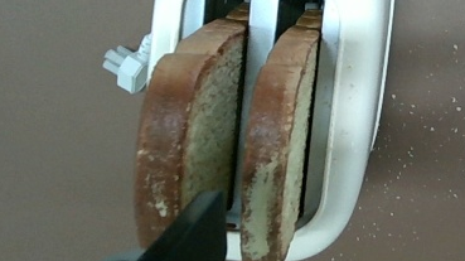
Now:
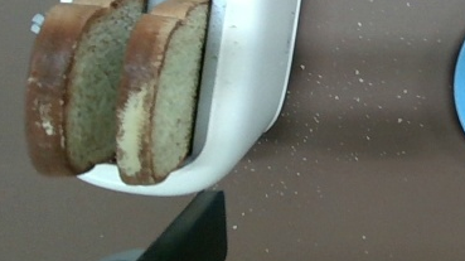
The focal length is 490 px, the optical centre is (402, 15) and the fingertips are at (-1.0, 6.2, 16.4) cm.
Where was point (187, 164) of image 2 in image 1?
[300, 227]
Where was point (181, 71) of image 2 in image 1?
[299, 125]
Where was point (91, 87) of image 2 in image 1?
[201, 152]
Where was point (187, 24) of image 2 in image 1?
[306, 71]
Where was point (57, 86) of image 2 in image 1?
[171, 159]
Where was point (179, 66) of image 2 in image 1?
[298, 120]
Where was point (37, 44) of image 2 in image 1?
[145, 109]
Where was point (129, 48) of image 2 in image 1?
[250, 107]
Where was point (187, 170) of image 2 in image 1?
[301, 235]
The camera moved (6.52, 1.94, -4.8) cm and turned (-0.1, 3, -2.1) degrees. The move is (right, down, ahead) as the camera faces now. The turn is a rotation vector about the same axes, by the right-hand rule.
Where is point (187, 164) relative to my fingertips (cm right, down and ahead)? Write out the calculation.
Same point in image 1: (300, 227)
Lens distortion: small
Corrected for the turn = (300, 227) rotated by (0.1, -3, 2.1) degrees = (265, 224)
Disparity in x = 265 - 187 = 78 px
Pixels from centre = 265 - 402 = -137 px
Depth = (focal length × move right - pixels from centre × move ahead) / disparity = (490 × 6.52 - (-137) × (-4.8)) / 78 = (3194.8 - 657.6) / 78 = 2537.2 / 78 = 32.5 cm
Right of the camera ≈ -14.4 cm
Down from the camera ≈ 9.9 cm
From the fingertips = (right, down, depth) - fingertips = (-14.4, 9.9, 32.5) - (-1.0, 6.2, 16.4) = (-13.4, 3.7, 16.1) cm
Between the fingers? no
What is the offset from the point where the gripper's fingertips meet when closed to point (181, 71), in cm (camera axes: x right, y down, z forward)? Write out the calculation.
Same point in image 1: (299, 125)
Lens distortion: small
Corrected for the turn = (299, 125) rotated by (0.1, -3, 2.1) degrees = (268, 121)
Disparity in x = 268 - 181 = 87 px
Pixels from centre = 268 - 402 = -134 px
Depth = (focal length × move right - pixels from centre × move ahead) / disparity = (490 × 6.52 - (-134) × (-4.8)) / 87 = (3194.8 - 643.2) / 87 = 2551.6 / 87 = 29.3 cm
Right of the camera = (x - centre x) × depth / focal length = (181 - 402) × 29.3 / 490 = -13.2 cm
Down from the camera = (y - centre y) × depth / focal length = (71 - 15) × 29.3 / 490 = 3.3 cm
From the fingertips = (right, down, depth) - fingertips = (-13.2, 3.3, 29.3) - (-1.0, 6.2, 16.4) = (-12.2, -2.9, 12.9) cm
Between the fingers? no
